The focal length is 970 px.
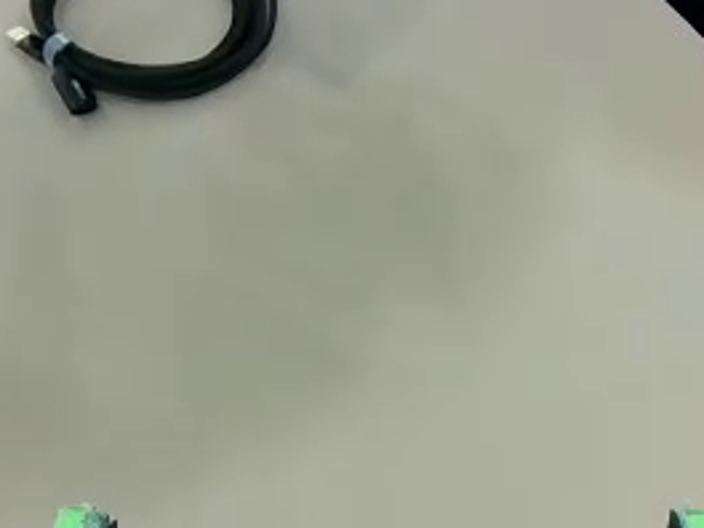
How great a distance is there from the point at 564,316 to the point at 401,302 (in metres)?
0.089

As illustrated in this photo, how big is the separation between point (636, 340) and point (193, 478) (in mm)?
248

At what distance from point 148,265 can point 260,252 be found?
0.202 feet

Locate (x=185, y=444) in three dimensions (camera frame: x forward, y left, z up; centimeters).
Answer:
(47.3, 8.3, -9.0)

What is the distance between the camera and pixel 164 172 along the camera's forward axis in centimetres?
54.5

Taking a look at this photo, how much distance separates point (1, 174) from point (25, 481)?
185mm

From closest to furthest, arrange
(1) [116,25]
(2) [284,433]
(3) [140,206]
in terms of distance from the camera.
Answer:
(2) [284,433], (3) [140,206], (1) [116,25]

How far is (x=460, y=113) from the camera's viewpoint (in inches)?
22.70

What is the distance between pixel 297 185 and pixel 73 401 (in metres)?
0.174

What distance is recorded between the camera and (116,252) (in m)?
0.521

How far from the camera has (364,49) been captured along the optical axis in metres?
0.595

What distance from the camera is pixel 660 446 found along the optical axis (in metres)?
0.486

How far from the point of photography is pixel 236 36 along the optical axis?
57.9 centimetres

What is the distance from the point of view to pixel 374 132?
0.566 m

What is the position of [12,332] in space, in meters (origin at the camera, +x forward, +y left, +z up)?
(0.495, 0.182, -0.036)

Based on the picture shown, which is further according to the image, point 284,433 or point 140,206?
point 140,206

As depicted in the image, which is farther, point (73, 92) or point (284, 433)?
point (73, 92)

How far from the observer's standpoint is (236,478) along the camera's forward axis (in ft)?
1.533

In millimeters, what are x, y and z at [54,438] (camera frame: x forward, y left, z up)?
(470, 151, -88)

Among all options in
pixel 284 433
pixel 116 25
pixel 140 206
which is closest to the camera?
pixel 284 433

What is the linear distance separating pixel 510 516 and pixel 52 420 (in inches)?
9.34

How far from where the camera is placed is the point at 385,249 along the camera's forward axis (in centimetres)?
53.0
